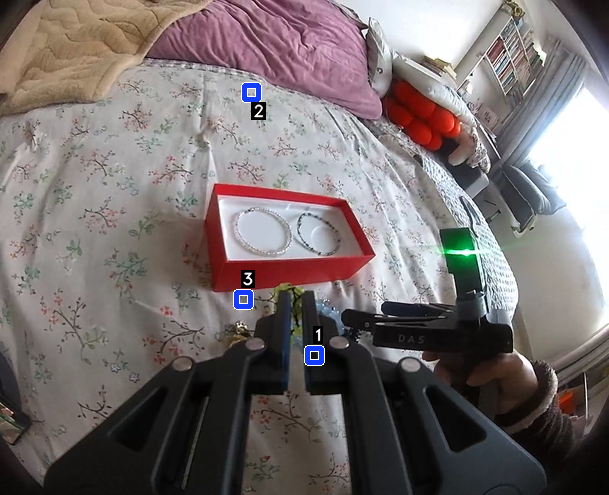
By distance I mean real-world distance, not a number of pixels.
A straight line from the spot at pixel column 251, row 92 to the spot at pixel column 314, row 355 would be 48.8 cm long.
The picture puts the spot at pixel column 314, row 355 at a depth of 7.4 cm.
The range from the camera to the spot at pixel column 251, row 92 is 40.8 cm.
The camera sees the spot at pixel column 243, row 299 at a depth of 22.9 cm.
